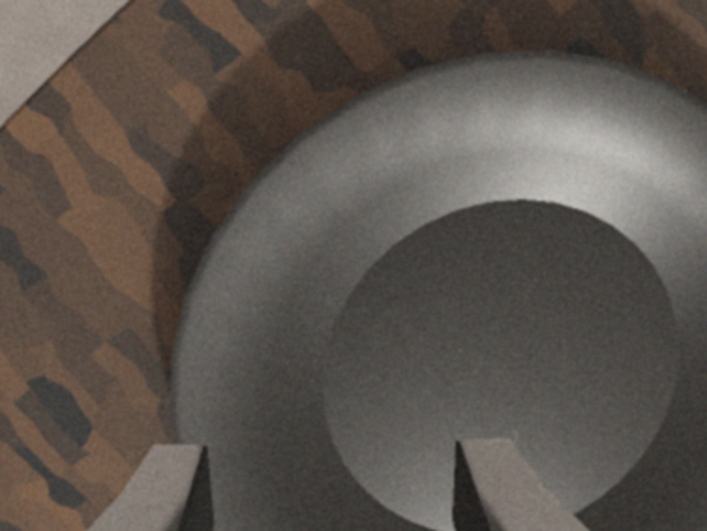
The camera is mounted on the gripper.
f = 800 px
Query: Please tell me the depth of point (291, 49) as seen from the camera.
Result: 23.1 cm
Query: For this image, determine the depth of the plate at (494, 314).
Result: 25.1 cm
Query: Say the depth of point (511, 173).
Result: 23.6 cm
